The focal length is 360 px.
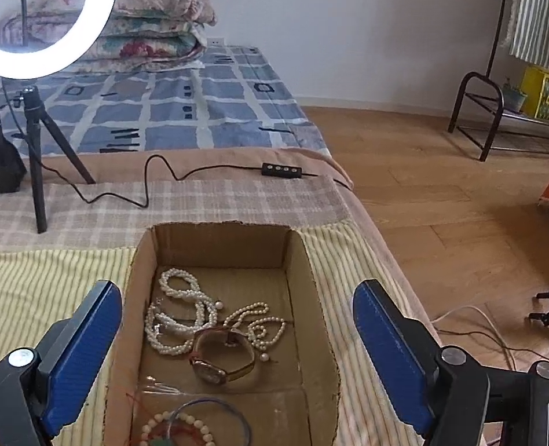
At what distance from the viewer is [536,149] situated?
5.799 feet

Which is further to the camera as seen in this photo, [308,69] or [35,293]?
[308,69]

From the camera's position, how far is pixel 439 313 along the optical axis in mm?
809

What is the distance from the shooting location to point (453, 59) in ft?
5.548

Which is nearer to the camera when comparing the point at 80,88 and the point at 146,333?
the point at 146,333

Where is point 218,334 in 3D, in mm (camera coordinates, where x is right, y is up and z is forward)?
(-52, -107, 328)

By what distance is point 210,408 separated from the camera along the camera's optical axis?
0.281m

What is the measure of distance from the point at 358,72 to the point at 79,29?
5.292 feet

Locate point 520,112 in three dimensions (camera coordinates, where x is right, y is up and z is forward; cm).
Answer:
(136.5, 55.0, 153.9)

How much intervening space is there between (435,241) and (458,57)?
130.5 cm

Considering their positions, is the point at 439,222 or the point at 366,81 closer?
the point at 439,222

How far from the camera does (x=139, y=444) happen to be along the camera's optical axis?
24.2 centimetres

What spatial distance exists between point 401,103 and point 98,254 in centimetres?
184.8

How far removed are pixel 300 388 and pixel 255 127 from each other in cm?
59.0

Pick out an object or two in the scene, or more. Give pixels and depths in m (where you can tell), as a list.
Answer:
- blue bangle (227, 435)
- shallow cardboard box (316, 318): 0.318 m
- brown-strapped watch (220, 359)
- tripod (34, 128): 0.392 m

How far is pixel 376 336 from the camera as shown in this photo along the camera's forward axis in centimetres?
9.8

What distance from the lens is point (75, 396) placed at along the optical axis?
0.071 m

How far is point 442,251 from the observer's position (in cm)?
99.6
